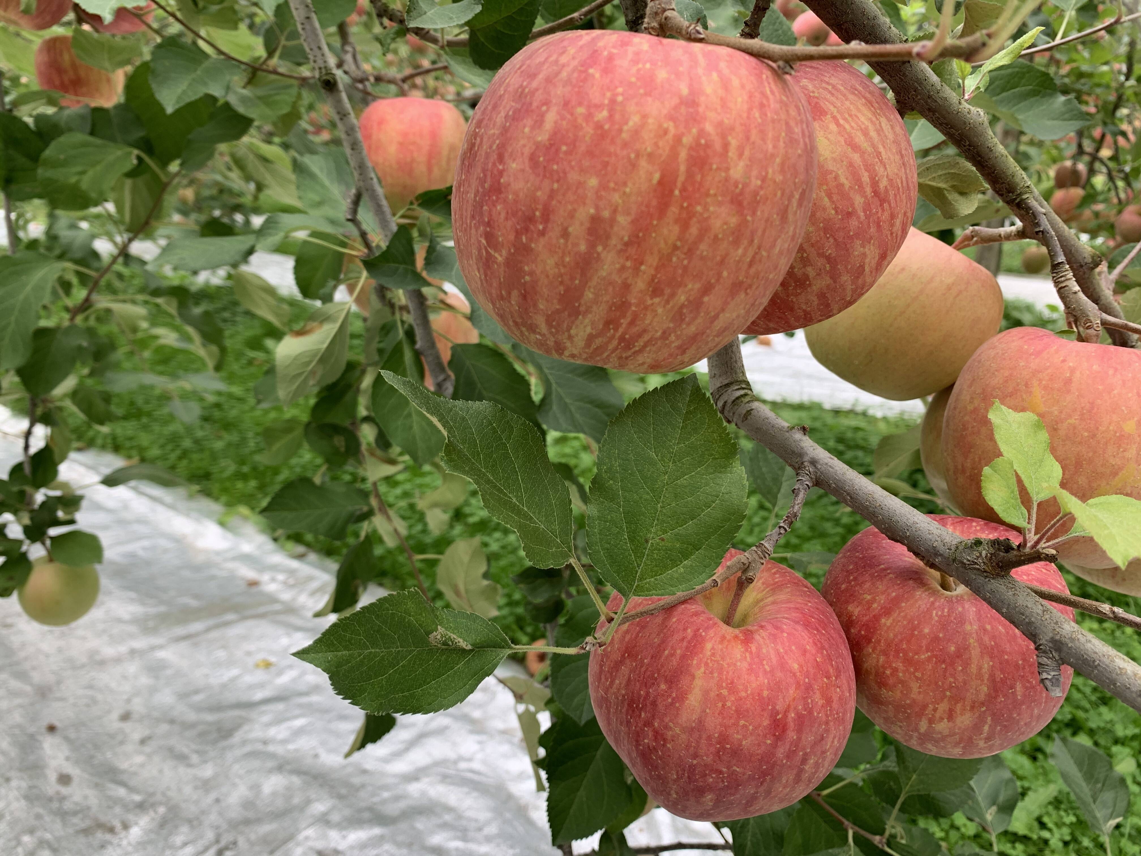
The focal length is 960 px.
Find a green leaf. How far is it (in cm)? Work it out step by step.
Location: (406, 655)
Edge pixels: (295, 655), (509, 651)
Size in pixels = √((509 − 295)² + (655 − 651)²) = 214 px
Actual size ≈ 6.5 cm
Depth = focal length × actual size ÷ size in pixels = 960 × 6.5 ÷ 214 = 29.2 cm
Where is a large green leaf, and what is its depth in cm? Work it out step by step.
Location: (664, 492)
Edge pixels: (646, 592), (689, 376)
Size in pixels = √((689 − 646)² + (592 − 376)²) = 220 px
Actual size ≈ 6.8 cm
Depth = focal length × actual size ÷ size in pixels = 960 × 6.8 ÷ 220 = 29.7 cm
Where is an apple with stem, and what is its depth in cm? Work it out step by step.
Location: (728, 696)
Edge pixels: (602, 733), (849, 660)
Size in pixels = √((849 − 602)² + (733 − 660)²) = 258 px
Actual size ≈ 8.1 cm
Depth = focal length × actual size ÷ size in pixels = 960 × 8.1 ÷ 258 = 30.1 cm
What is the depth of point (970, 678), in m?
0.321
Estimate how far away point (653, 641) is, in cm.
31.1
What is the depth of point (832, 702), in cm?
30.3
